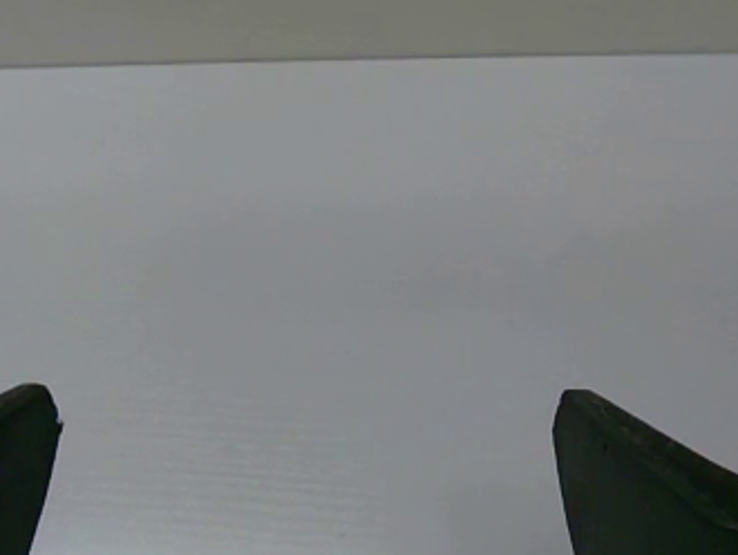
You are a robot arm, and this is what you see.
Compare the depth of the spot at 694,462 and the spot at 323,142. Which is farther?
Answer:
the spot at 323,142
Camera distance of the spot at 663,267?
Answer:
approx. 39.8 cm
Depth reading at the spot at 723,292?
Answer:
approx. 39.1 cm
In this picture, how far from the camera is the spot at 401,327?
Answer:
approx. 40.7 cm
